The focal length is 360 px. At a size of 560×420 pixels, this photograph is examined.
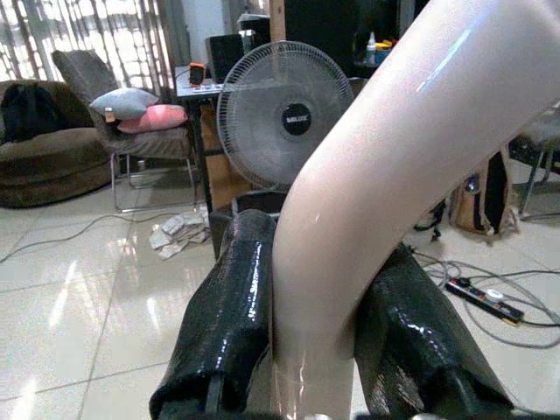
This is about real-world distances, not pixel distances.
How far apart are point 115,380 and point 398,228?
110.7cm

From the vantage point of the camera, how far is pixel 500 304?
3.492 feet

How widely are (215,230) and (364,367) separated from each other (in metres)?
1.121

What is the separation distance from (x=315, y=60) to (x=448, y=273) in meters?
0.833

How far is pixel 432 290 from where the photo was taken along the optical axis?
0.206 ft

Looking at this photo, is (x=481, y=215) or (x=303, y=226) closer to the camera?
(x=303, y=226)

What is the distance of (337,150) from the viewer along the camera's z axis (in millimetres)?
62

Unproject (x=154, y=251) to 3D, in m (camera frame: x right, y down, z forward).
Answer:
(-0.526, 0.192, 1.481)

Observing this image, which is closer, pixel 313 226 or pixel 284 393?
pixel 313 226

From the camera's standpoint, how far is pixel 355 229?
6.0 cm

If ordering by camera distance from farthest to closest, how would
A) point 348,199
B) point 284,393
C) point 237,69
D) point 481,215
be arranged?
point 481,215 → point 237,69 → point 284,393 → point 348,199

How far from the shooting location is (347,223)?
60 mm

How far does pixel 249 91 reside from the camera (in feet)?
3.183

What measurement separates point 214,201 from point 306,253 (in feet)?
4.616

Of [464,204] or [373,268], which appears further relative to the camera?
[464,204]

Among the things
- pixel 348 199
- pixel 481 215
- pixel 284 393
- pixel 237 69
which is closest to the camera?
pixel 348 199

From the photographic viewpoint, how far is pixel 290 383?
0.263 ft

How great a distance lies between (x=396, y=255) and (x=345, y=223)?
1.9 cm

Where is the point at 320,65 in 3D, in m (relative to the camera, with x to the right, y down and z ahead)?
(0.113, -0.396, 1.003)

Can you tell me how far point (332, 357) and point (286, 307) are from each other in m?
0.016

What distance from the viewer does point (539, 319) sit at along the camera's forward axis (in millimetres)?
1032

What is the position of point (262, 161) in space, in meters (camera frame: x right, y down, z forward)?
(-0.053, -0.126, 1.016)

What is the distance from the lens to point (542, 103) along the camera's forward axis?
6.6 centimetres
